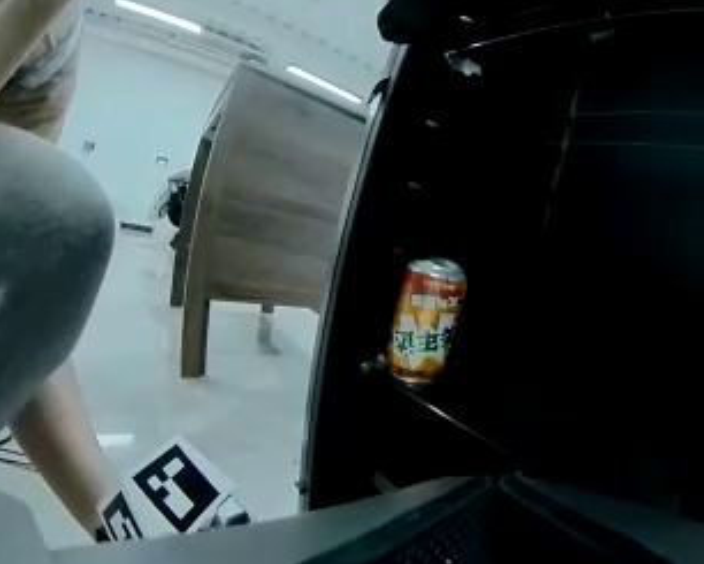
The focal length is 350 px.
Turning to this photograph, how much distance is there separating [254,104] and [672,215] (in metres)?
0.950

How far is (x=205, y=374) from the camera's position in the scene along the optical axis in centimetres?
101.5

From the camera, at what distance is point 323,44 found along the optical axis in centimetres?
450.2

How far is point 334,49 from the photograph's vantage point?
4567 mm

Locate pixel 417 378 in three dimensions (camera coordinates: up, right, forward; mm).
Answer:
(-96, 61, 336)

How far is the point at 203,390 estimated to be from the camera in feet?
3.011

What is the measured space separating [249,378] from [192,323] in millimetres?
218

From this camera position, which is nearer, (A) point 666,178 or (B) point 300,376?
(A) point 666,178

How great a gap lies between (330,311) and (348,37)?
490.6 centimetres

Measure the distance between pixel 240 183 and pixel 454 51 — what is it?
68.7 centimetres

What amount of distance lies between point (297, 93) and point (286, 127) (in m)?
0.101

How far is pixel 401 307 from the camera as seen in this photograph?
0.342 metres

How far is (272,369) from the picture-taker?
3.640 feet

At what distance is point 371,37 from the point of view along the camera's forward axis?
13.168 ft

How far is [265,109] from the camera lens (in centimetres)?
91.4

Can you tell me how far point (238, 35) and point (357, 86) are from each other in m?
1.836

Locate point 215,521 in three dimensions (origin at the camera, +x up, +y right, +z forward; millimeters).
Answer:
(-163, -111, 231)

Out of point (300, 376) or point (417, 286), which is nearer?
point (417, 286)

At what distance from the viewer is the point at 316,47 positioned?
4535 mm

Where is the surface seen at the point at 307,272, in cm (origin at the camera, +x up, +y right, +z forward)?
(2.7, -12.9, 105.7)
